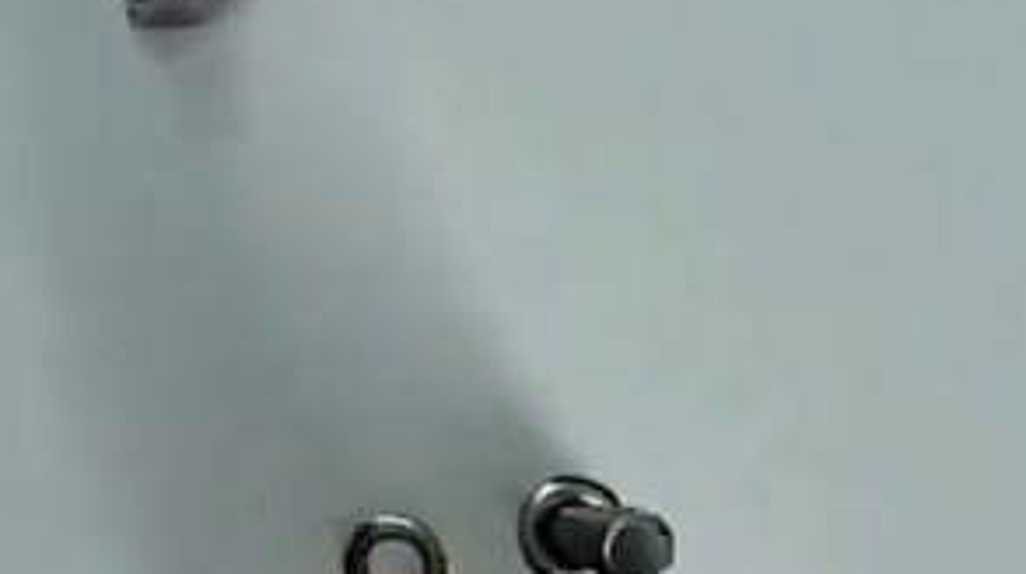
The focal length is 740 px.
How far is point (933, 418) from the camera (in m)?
0.144
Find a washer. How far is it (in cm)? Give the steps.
Position in the image: (397, 565)
Endpoints: (344, 567), (446, 567)
Apparent span = 446 - 344 = 102 px
True span ≈ 2.0 cm
Depth = focal length · true span / apparent span = 740 · 2.0 / 102 = 14.5 cm
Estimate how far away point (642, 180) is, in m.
0.156
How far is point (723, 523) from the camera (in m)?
0.138
